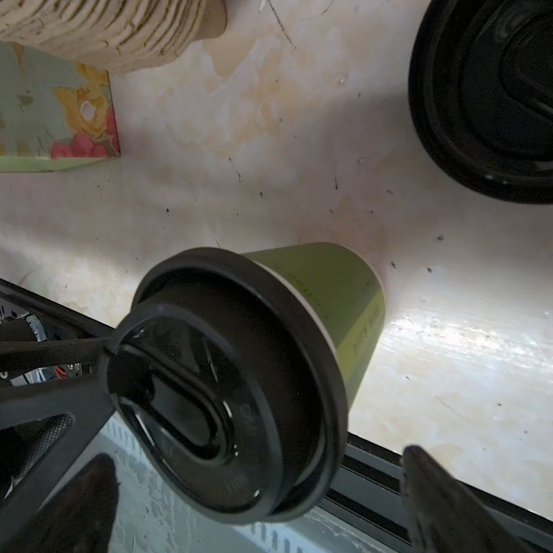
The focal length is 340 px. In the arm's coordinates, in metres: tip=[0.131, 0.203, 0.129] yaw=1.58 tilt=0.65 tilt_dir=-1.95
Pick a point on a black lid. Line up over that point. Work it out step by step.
Black lid: at (234, 382)
Spot straight below the gripper: (264, 468)
Offset right in the image ≈ -0.010 m
Offset up in the image ≈ 0.022 m
Image right, in the arm's axes = (cos(yaw), sin(yaw)) = (cos(1.58), sin(1.58)) = (-0.009, 1.000)
Image up, in the arm's axes = (-sin(yaw), cos(yaw)) = (-1.000, -0.009)
Move = offset right × image right + offset up × image up = -0.010 × (-0.009, 1.000) + 0.022 × (-1.000, -0.009) = (-0.022, -0.010) m
New position = tip + move = (0.131, 0.203) + (-0.022, -0.010) = (0.109, 0.193) m
Length of the move = √((-0.022)² + (-0.010)²) = 0.024 m
Lined up before moving (within 0.02 m)? 0.024 ≥ 0.02, so no
